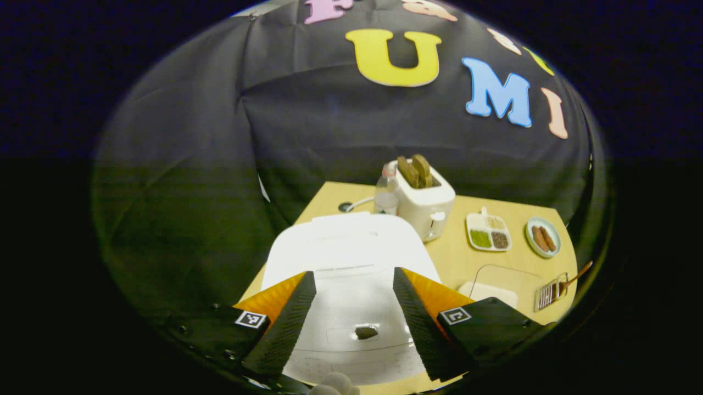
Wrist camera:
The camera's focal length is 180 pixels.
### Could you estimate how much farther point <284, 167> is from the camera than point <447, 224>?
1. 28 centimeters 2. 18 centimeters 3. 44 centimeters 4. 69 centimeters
1. 28 centimeters

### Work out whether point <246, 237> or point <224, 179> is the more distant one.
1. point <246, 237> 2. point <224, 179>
1. point <246, 237>

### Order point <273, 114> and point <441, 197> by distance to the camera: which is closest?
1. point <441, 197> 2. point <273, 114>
1. point <441, 197>

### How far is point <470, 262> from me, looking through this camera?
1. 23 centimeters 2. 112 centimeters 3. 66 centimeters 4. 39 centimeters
4. 39 centimeters

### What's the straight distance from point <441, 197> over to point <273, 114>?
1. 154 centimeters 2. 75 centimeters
2. 75 centimeters

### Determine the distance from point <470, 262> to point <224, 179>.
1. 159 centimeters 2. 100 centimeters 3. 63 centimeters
2. 100 centimeters

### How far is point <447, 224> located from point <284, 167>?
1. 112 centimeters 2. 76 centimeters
2. 76 centimeters

